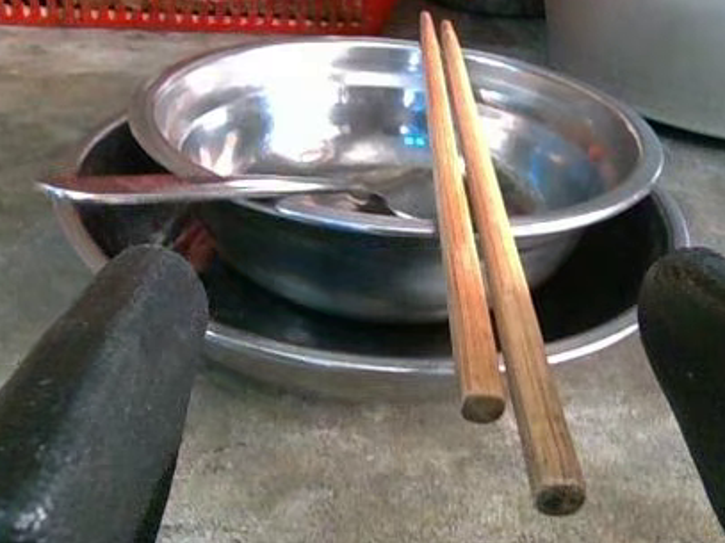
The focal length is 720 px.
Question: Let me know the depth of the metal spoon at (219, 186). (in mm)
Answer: That's 145 mm.

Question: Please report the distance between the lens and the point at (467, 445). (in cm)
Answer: 15.4 cm.

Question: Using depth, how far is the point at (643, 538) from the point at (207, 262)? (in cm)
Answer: It comes to 11.5 cm.

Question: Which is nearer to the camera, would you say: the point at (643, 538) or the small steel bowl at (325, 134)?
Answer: Should be the point at (643, 538).

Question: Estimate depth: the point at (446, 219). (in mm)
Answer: Close to 133 mm.

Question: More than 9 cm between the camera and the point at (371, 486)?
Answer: Yep.

